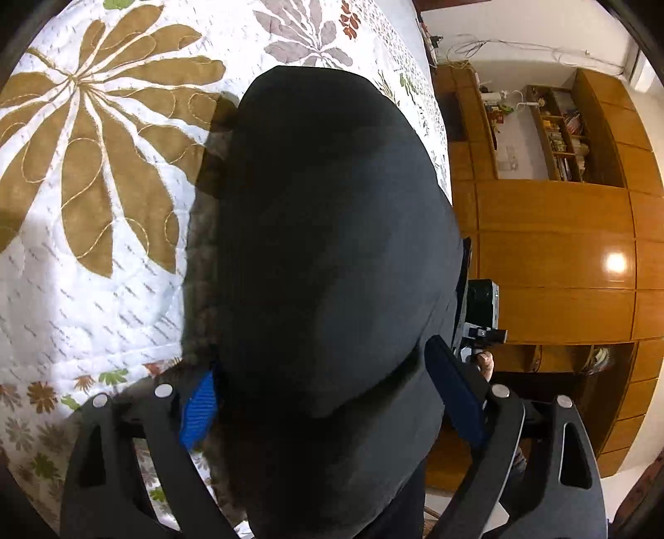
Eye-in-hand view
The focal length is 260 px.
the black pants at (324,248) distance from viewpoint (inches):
3
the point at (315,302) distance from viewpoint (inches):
3
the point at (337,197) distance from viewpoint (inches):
3
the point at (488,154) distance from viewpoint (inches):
60
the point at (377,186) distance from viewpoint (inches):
3
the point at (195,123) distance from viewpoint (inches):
3
